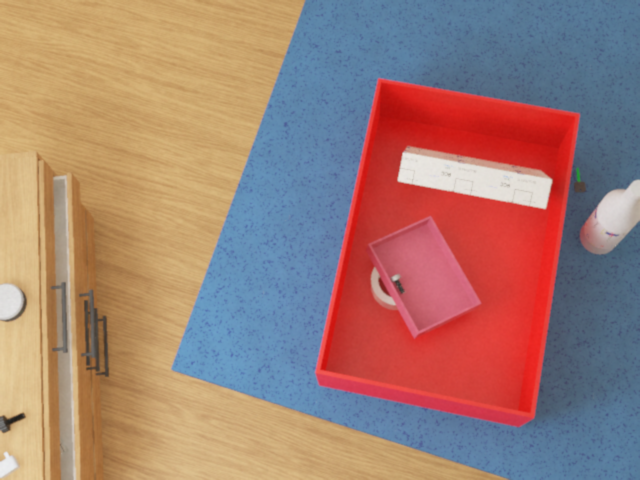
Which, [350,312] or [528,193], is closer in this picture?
[528,193]

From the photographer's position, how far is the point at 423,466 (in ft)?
8.504

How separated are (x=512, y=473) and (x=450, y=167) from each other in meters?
0.603

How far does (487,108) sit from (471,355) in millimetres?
495

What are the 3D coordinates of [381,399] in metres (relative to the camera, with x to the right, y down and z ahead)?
(0.122, 0.316, 1.925)

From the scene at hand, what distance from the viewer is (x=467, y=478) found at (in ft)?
8.461

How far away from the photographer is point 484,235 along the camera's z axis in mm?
2008

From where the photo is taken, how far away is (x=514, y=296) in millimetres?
1969

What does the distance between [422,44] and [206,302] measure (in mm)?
737

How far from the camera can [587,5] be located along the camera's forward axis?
2.149 metres

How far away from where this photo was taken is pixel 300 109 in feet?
6.910

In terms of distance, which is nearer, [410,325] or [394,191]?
[410,325]

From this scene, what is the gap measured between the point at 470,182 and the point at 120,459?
1345 millimetres

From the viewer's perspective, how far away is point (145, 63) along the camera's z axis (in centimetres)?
295.8

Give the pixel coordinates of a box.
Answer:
[475,177]

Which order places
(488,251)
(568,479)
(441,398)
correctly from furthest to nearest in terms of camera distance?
(488,251)
(568,479)
(441,398)

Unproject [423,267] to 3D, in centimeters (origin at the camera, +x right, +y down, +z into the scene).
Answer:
(20.7, 5.5, 194.2)

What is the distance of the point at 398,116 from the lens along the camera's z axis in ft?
6.802
